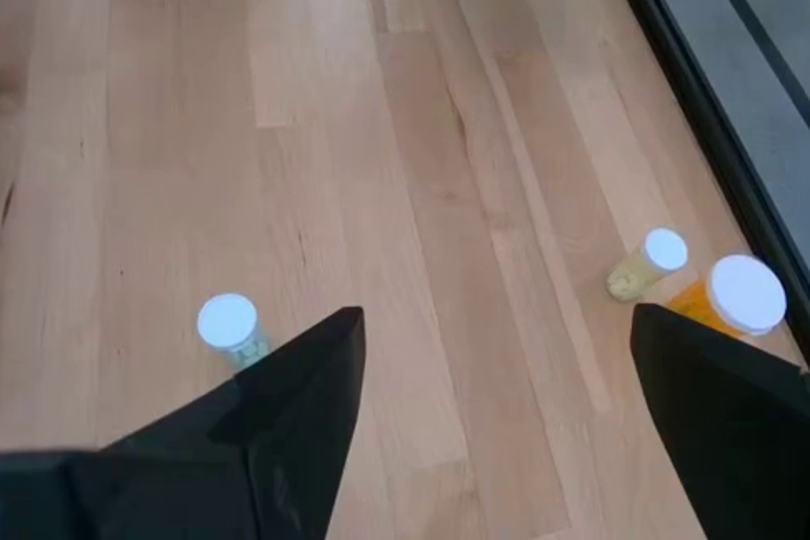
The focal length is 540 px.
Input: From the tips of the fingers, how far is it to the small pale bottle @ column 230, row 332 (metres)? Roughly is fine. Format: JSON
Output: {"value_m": 0.19}
